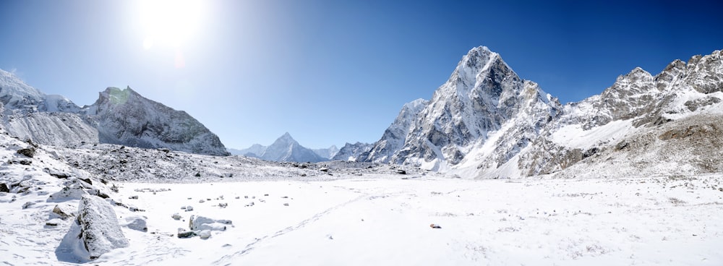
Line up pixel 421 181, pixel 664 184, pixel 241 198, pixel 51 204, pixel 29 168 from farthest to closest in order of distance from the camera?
pixel 421 181
pixel 664 184
pixel 241 198
pixel 29 168
pixel 51 204

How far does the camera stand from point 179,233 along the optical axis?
11898mm

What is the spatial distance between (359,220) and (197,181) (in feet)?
110

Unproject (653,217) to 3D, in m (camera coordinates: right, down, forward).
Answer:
(15.25, 4.44, 14.39)

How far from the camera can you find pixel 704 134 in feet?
190

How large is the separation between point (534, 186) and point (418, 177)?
44.3 meters

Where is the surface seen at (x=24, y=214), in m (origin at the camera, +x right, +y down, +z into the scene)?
(-13.30, 3.22, 10.88)

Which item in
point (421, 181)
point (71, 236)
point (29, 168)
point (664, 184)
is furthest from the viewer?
point (421, 181)

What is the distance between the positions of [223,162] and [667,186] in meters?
74.6

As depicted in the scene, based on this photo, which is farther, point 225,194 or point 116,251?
point 225,194

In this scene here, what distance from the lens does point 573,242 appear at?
11.0 metres

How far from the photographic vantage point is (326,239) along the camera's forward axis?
1186cm

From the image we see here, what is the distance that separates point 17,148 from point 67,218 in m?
12.6

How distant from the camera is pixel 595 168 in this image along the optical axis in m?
68.4

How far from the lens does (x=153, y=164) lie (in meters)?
47.0

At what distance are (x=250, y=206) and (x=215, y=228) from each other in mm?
5883

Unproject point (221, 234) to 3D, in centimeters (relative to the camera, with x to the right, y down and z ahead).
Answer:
(-633, 459, 1245)

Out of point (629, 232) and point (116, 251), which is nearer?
point (116, 251)

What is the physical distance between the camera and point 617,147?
7638cm

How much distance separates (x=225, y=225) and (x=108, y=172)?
1526 inches

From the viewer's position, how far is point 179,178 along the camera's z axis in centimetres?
4241

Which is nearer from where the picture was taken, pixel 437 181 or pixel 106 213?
pixel 106 213

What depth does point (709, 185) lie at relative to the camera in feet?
79.5
